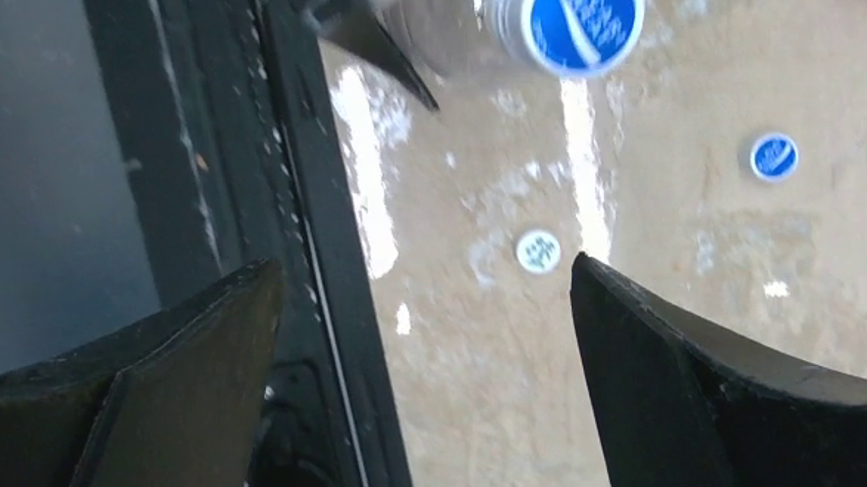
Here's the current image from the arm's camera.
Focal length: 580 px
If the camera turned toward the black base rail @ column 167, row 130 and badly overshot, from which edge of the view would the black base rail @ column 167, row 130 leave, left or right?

right

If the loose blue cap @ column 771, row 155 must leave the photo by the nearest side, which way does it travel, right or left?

right

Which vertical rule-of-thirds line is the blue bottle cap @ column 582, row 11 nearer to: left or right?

right

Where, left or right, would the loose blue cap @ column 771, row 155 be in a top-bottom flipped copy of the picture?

right

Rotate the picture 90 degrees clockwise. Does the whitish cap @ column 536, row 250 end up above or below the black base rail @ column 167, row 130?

below

